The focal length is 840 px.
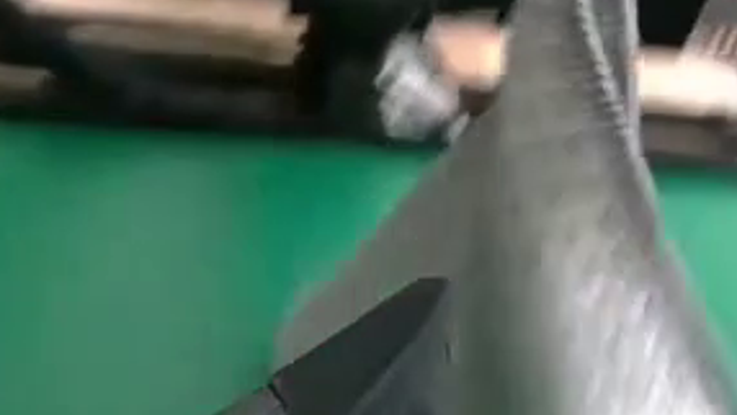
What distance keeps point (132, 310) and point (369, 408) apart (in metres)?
0.401

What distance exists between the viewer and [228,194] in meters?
0.536

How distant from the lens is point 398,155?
59.8cm

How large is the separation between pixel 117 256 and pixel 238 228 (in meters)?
0.066

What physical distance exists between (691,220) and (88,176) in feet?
1.332

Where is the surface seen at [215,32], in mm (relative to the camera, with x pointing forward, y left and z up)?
(650, 108, 129)

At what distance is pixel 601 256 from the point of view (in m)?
0.120

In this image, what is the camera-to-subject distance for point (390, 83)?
567 millimetres

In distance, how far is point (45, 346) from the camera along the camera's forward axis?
1.417 ft

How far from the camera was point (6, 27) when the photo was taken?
1.679ft

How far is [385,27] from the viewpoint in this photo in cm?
51.8

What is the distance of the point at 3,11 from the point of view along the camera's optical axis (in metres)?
0.507

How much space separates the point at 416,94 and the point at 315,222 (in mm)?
121

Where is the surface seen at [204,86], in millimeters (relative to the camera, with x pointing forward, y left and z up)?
(597, 105, 82)

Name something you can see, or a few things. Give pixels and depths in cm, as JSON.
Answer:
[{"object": "towel", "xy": [581, 297], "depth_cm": 12.1}]
